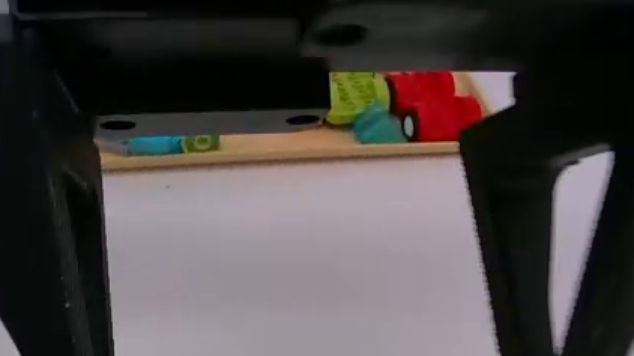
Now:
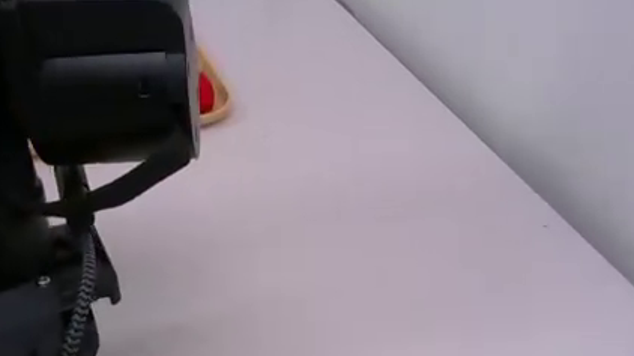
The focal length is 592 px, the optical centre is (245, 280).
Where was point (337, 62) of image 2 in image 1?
hidden
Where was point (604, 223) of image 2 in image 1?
out of view
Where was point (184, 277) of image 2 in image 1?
[434, 311]
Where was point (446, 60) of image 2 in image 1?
out of view
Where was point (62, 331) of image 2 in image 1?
moved
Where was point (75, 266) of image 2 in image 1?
moved
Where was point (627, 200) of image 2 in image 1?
out of view
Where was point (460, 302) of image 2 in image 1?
out of view
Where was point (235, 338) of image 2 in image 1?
out of view
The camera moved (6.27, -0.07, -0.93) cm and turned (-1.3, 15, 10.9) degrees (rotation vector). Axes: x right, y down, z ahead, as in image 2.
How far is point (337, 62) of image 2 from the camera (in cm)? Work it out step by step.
In image 1: hidden, so can't triangulate
Depth ≈ 60.9 cm
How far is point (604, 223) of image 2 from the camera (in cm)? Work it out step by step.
In image 1: out of view, so can't triangulate
Depth ≈ 45.8 cm
